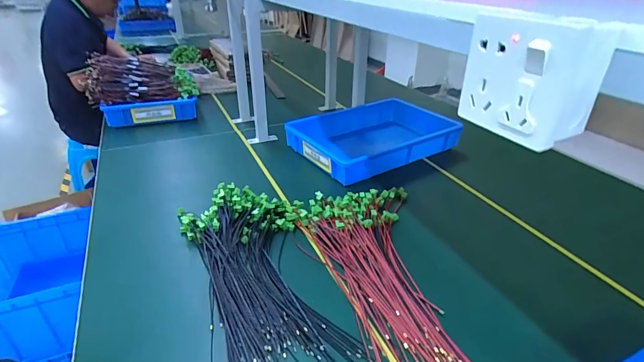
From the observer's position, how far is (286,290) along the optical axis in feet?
1.951

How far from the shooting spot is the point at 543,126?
26.3cm

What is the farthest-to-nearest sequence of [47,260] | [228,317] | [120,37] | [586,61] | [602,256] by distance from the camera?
[120,37] > [47,260] > [602,256] > [228,317] > [586,61]

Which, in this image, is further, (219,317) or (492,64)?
(219,317)

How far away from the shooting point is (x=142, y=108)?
3.388 feet

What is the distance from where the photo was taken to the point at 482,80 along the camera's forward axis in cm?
29.8

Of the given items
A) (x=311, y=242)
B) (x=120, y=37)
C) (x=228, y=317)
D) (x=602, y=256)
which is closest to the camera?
(x=228, y=317)

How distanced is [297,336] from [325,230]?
0.229 m

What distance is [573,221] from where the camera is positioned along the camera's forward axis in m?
1.084

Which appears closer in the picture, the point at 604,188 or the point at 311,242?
the point at 311,242

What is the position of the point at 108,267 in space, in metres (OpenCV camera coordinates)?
(-0.418, 0.169, 0.723)

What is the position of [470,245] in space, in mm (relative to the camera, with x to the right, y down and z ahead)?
(291, 127, 724)

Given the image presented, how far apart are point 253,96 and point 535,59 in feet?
2.946

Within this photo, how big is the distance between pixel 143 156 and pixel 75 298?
1.319 ft

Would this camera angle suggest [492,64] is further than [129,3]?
No

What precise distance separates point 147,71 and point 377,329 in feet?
3.212

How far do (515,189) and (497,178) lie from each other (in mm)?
70

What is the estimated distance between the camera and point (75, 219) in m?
1.112

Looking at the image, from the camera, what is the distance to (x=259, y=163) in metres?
0.997

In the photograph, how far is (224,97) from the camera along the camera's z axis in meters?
1.292

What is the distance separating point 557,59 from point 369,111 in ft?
2.887

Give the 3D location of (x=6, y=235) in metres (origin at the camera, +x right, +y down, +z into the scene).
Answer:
(-0.902, 0.156, 1.054)

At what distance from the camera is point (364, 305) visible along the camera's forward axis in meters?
0.579
